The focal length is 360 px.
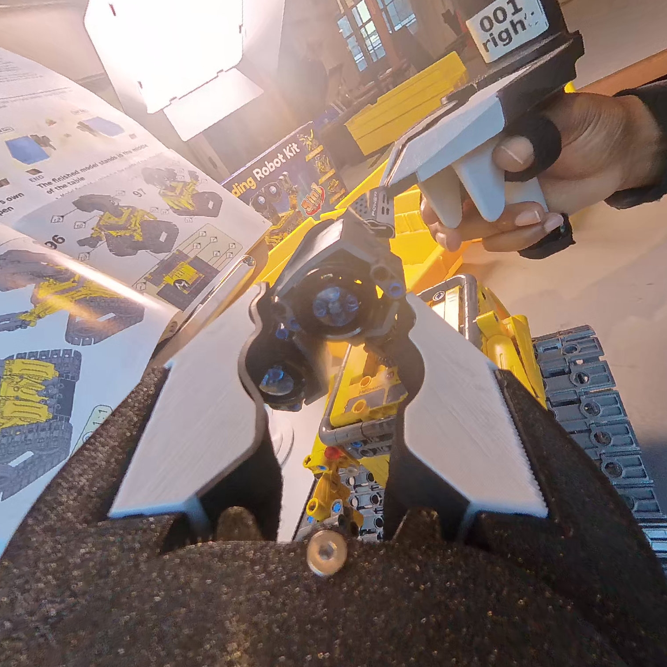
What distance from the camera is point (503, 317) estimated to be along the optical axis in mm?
182

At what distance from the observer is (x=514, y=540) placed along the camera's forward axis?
0.058 metres

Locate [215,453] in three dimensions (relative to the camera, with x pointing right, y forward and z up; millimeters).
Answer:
(-24, 71, -24)

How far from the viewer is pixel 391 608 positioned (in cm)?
4.7

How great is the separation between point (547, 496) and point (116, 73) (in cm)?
61.1

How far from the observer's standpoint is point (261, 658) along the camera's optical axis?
1.70 inches

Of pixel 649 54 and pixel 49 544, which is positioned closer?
pixel 49 544

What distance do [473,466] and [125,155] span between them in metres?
0.394

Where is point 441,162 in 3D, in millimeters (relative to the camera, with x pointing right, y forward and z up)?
(48, 156, 76)

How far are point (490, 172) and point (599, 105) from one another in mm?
84

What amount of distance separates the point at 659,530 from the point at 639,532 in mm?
143

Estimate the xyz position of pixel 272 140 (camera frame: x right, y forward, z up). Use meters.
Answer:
(-0.114, 0.657, 0.362)

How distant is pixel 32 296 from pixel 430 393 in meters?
0.222

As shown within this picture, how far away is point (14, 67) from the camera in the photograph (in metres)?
0.335

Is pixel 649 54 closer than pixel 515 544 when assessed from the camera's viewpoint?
No

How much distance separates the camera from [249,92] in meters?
0.638

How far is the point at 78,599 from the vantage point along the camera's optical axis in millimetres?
52

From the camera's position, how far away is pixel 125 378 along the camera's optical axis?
0.191 m

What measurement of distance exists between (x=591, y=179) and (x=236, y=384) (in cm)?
26.2

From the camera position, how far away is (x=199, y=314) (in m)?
0.275

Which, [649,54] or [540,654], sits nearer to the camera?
[540,654]
